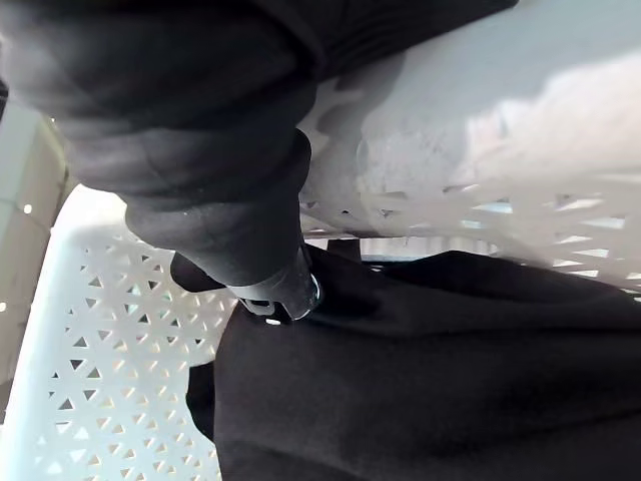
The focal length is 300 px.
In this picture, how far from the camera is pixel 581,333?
9.9 cm
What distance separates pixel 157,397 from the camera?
15.7 cm
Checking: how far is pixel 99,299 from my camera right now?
14.5 cm
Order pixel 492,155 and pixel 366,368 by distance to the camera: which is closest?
pixel 492,155
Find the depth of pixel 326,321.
11.8 cm
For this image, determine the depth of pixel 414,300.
11.0 cm
